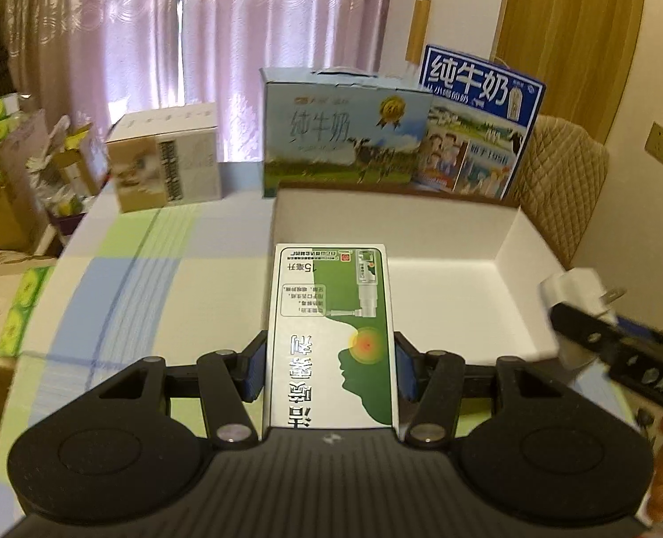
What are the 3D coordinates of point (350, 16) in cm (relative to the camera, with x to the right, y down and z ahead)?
(7.7, -101.2, 105.0)

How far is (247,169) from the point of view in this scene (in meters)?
0.616

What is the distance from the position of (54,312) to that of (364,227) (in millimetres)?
435

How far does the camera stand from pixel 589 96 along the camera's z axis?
1.923 feet

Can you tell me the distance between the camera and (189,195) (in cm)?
50.4

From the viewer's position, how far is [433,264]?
0.475 metres

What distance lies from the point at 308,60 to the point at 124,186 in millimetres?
1075

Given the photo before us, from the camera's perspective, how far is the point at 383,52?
1.153 metres

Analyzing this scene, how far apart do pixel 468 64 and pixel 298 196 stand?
39.3 centimetres

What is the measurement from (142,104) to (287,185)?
1279 millimetres

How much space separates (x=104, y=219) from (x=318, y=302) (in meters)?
0.501

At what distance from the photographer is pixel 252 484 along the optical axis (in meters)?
0.047

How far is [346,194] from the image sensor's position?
389 mm

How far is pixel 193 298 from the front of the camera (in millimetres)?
382

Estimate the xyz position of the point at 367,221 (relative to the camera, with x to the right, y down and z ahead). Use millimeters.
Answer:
(46, -60, 420)

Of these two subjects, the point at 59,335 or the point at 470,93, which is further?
the point at 470,93

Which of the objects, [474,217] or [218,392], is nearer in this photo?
[218,392]

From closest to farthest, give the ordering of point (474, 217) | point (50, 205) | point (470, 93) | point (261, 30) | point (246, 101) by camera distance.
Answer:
1. point (474, 217)
2. point (470, 93)
3. point (50, 205)
4. point (261, 30)
5. point (246, 101)

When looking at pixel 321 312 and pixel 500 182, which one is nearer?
pixel 321 312

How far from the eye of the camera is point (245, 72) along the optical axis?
3.918 feet

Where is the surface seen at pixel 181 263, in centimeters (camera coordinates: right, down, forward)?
(-20.4, -0.6, 42.0)

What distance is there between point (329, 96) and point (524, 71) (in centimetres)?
47.4

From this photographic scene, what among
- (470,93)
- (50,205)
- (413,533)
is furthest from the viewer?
(50,205)
